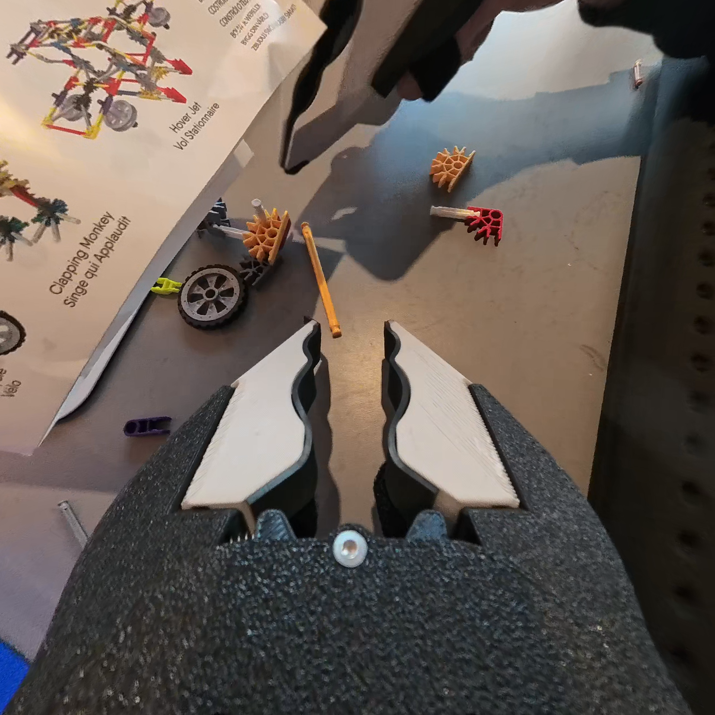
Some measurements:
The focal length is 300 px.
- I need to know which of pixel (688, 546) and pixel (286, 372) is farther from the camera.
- Pixel (688, 546)
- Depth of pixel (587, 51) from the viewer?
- 25.4 cm
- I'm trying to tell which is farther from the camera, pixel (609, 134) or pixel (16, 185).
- Pixel (609, 134)
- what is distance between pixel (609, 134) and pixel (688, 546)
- 27.2 cm
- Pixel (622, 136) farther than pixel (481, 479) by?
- 15.9 cm
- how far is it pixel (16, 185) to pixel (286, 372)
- 7.8 cm
